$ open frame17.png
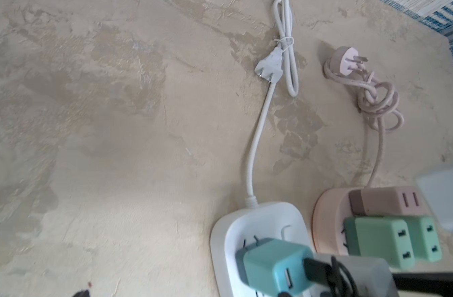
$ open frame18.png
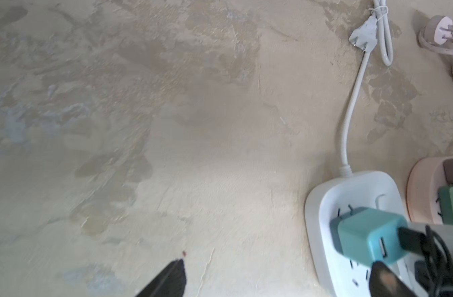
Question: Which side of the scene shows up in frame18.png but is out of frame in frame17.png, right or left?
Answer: Left.

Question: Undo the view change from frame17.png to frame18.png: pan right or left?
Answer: Right.

